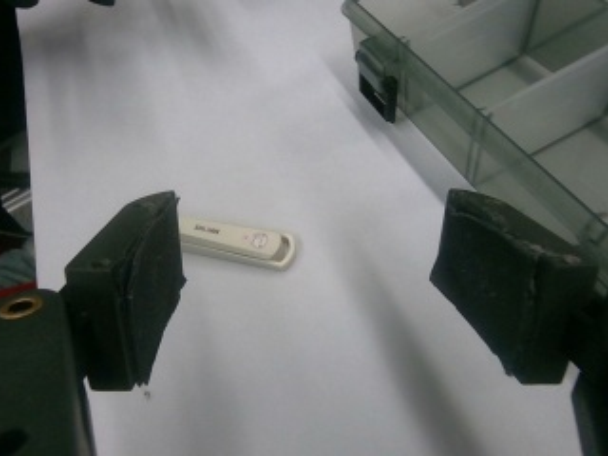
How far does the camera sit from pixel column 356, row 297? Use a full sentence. Relative to the camera, pixel column 356, row 297 sits at a depth of 15.9 cm.
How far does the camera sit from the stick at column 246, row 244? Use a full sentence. Relative to the camera, the stick at column 246, row 244 sits at a depth of 17.0 cm.
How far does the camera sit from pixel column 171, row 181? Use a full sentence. Relative to the camera, pixel column 171, row 181 sits at a depth of 21.3 cm.
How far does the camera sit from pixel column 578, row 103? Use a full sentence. Relative to the camera, pixel column 578, row 103 sits at a depth of 15.7 cm.
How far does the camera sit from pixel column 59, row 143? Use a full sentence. Relative to the camera, pixel column 59, row 143 sits at a depth of 25.3 cm.
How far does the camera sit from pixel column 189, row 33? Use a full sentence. Relative to the camera, pixel column 189, row 33 sits at a depth of 27.9 cm.
